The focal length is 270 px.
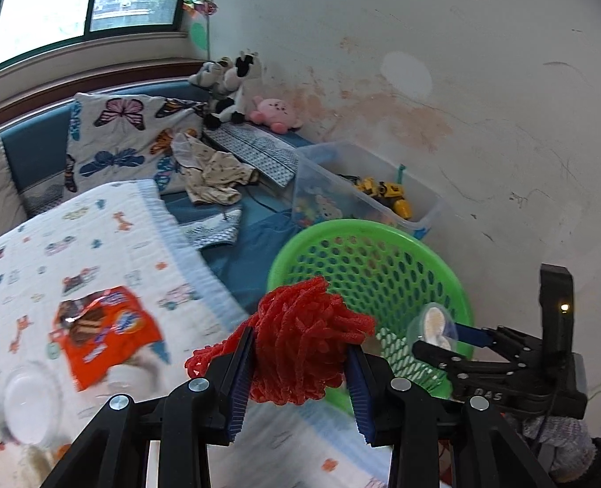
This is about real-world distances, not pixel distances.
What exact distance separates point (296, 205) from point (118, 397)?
2.817 feet

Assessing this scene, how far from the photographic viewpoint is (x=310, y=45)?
90.0 cm

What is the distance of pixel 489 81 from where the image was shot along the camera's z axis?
1.829 ft

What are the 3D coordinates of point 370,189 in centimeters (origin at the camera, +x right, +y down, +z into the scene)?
(19.0, -15.1, 71.7)

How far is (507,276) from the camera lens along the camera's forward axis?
0.72m

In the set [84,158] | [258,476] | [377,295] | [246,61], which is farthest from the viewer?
[246,61]

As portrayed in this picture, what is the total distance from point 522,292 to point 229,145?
1.26 m

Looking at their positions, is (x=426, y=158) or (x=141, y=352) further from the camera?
(x=426, y=158)

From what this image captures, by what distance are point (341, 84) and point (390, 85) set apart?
200mm

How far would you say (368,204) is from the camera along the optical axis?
0.69 m

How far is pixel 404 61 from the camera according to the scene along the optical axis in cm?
71.0

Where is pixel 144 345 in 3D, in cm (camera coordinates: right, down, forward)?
(-15.4, 9.7, 22.1)

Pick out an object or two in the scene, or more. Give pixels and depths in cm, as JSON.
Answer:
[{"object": "green basket", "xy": [385, 247], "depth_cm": 39.8}]

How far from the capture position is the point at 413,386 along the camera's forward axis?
0.237 ft

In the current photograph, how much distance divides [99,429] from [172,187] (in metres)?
0.98

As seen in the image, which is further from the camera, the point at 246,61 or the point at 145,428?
the point at 246,61

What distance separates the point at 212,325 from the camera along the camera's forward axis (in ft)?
0.85

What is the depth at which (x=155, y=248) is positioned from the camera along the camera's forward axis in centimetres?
31.7
